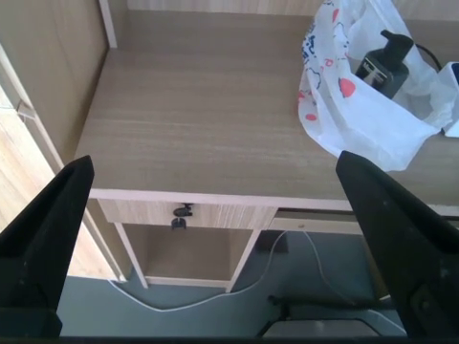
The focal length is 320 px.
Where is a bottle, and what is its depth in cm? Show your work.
Position in the image: (381, 64)
Endpoints: (373, 50), (409, 74)
Span in the image = sqrt((409 - 373)^2 + (74 - 50)^2) = 43 px
True span: about 6.0 cm
Depth = focal length * true span / span in the image = 320 * 6.0 / 43 = 44.7 cm
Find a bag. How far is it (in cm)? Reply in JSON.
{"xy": [361, 86], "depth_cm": 41.0}
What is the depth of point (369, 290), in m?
1.055
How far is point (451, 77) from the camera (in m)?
0.493
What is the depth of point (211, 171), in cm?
46.1
